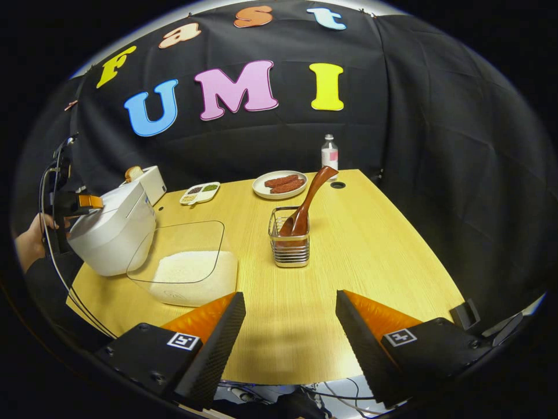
Which is farther away in this picture, the spot at 393,220 or the table located at 380,250?
The spot at 393,220

What is the distance between the table located at 380,250 and the spot at 337,89, measured point to point? A rough figure will do.
82cm

does the chopstick holder located at 290,248 exceed 10cm in distance from the camera
Answer yes or no.
Yes

Need depth of the wooden spoon located at 310,195 from the camera. A rough figure will do.
37cm

